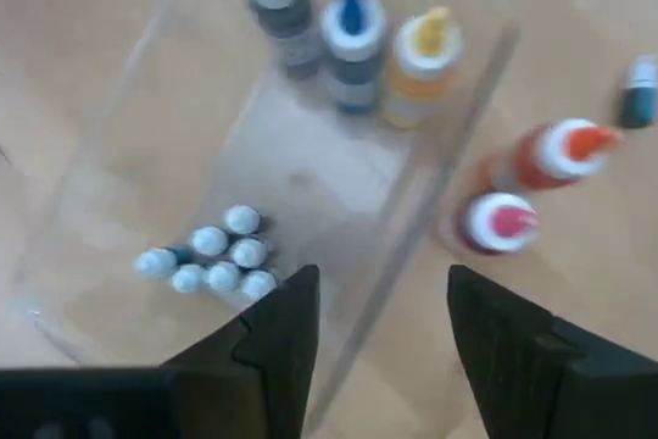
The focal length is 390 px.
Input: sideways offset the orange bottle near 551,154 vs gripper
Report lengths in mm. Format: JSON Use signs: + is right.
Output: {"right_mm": 83}
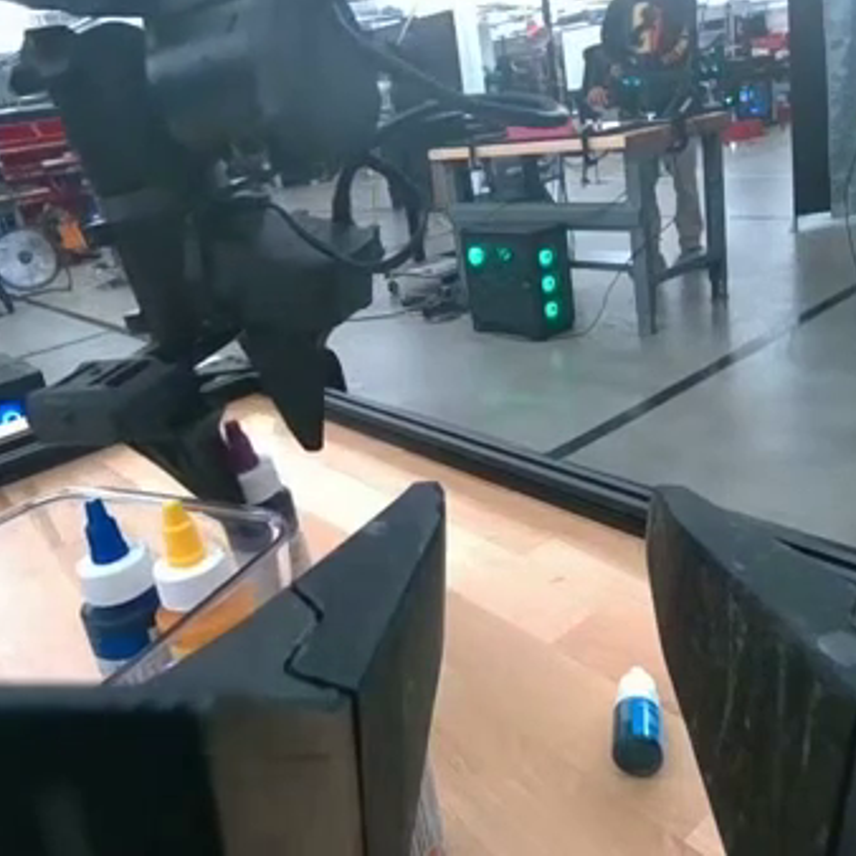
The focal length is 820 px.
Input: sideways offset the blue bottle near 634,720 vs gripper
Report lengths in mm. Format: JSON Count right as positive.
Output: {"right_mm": 54}
